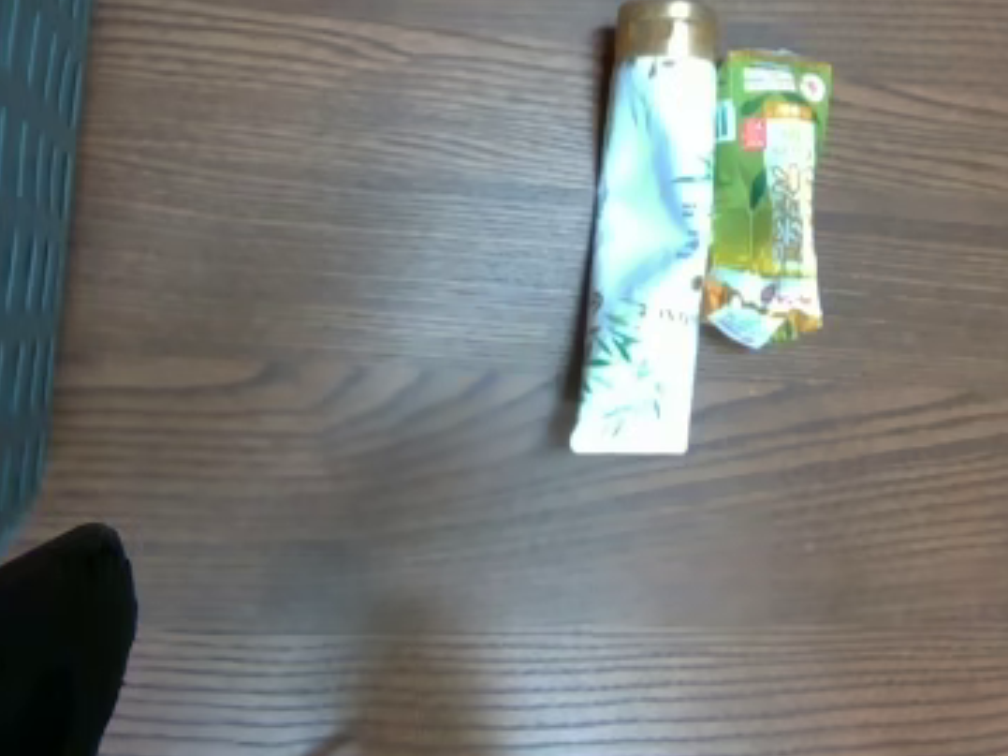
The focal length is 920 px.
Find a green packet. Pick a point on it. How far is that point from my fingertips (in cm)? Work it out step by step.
Where the fingertips would meet: at (588, 579), depth ≈ 9.5 cm
Green packet: at (765, 307), depth ≈ 41.9 cm
Ahead = object depth − fingertip depth = 41.9 − 9.5 = 32.4 cm
Right of the fingertips ≈ 7.8 cm
Down from the fingertips ≈ -1.0 cm
Total distance = √(ahead² + right² + down²) = √(32.4² + 7.8² + (-1.0)²) = 33.3 cm
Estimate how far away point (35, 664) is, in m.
0.081
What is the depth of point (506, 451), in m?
0.436
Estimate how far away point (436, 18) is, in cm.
44.2
